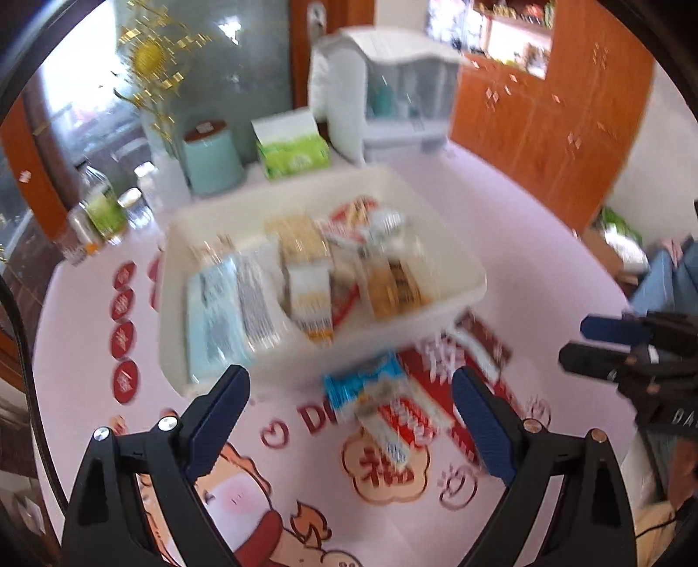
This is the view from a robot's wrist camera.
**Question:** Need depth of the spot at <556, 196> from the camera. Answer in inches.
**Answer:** 52 inches.

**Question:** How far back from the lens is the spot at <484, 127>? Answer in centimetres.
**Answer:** 158 centimetres.

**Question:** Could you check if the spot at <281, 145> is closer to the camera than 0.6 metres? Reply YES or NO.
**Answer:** YES.

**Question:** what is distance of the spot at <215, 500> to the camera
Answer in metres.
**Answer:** 0.18 metres.

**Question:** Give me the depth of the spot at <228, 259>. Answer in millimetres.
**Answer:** 274 millimetres.

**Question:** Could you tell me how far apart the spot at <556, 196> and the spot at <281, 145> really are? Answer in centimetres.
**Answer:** 181 centimetres.

